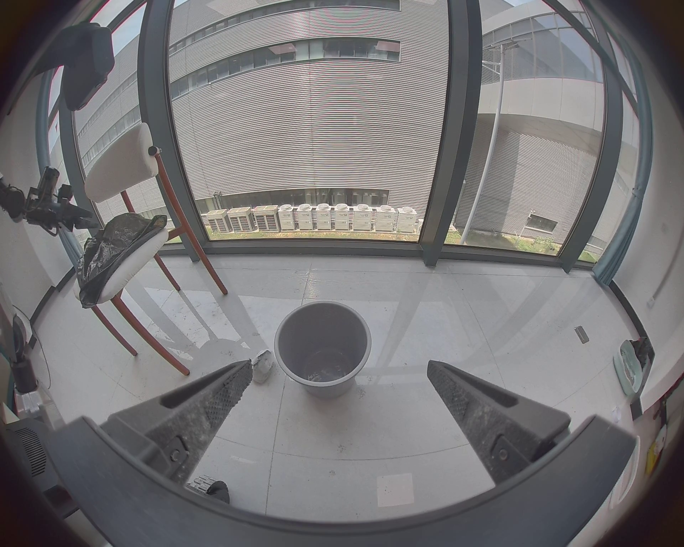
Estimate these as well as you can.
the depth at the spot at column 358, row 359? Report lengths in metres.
0.223
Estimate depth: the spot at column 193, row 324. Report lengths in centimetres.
31.8
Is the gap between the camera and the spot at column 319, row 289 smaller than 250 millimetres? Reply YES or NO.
NO
